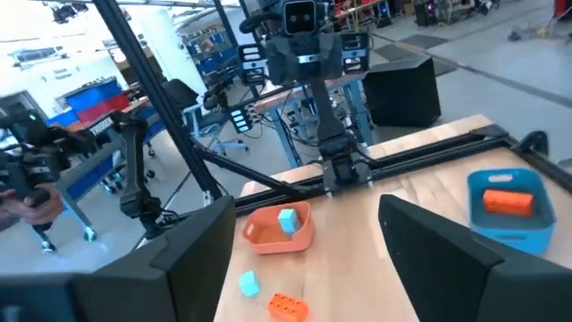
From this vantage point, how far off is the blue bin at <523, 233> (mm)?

397

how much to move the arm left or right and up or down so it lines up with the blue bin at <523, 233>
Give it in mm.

right 320 and down 181

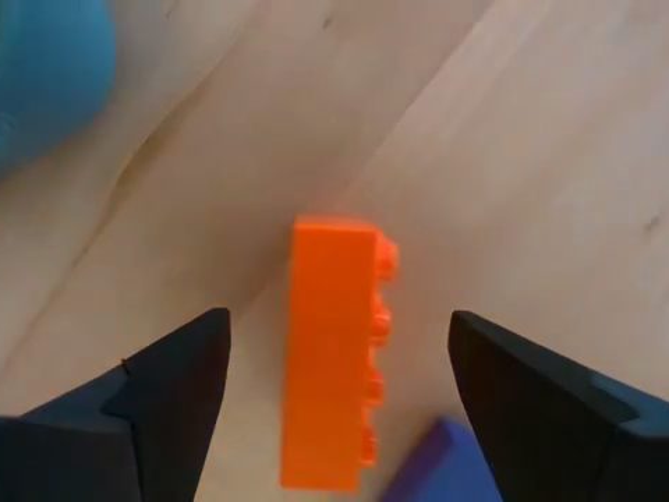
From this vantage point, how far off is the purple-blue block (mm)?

136

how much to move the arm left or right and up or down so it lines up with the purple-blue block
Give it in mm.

right 34 and down 54

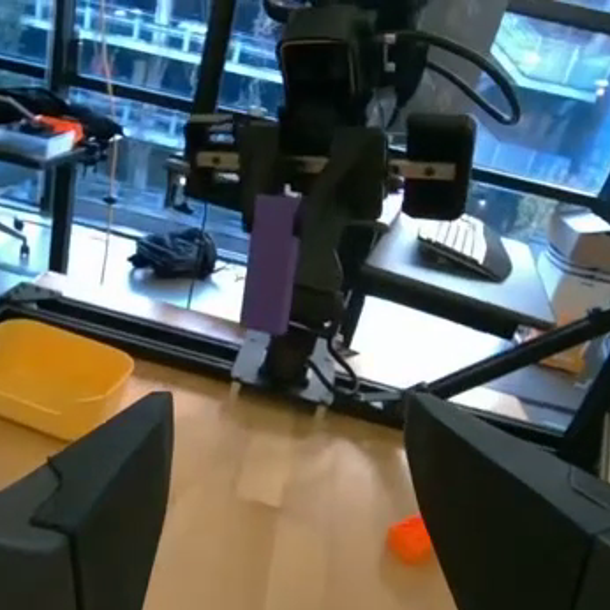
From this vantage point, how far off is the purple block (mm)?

395

